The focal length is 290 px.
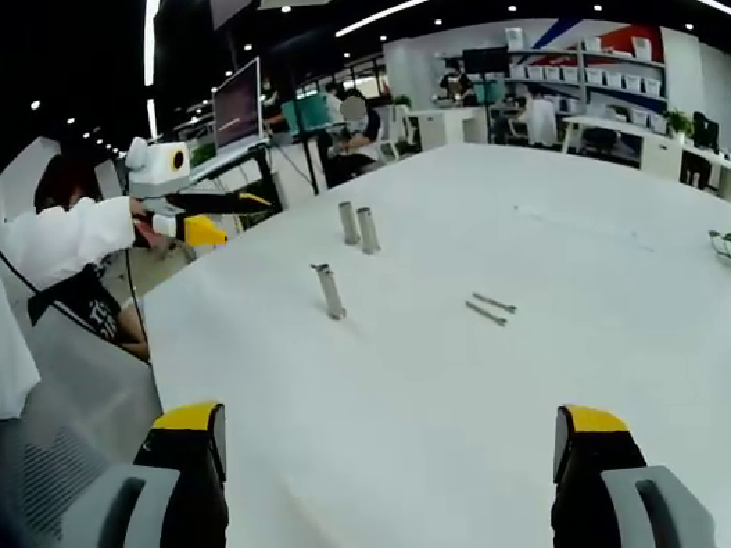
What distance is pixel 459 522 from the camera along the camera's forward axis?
0.406 feet

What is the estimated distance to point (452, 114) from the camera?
10.123ft

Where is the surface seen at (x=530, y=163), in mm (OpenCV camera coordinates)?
(473, -324, 710)

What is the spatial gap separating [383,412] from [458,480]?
0.261 ft

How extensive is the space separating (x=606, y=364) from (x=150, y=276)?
3569mm

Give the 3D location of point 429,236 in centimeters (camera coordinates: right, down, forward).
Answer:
(9.6, -5.7, 43.3)

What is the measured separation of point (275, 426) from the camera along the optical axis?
8.36 inches

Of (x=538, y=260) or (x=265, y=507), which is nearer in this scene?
(x=265, y=507)

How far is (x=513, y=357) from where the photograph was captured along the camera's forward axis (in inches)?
8.72

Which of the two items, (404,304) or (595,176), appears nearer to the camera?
(404,304)

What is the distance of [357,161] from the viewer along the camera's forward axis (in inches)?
95.94

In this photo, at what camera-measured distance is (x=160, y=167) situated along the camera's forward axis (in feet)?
0.858

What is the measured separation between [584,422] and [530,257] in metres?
0.304

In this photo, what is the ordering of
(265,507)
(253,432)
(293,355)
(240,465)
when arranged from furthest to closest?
(293,355) > (253,432) > (240,465) > (265,507)

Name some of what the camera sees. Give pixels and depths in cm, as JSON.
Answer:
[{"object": "pins", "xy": [328, 292], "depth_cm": 29.7}]

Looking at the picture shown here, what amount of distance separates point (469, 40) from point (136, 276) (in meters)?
6.650

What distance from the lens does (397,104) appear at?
352.4cm

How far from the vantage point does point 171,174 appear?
0.281 m
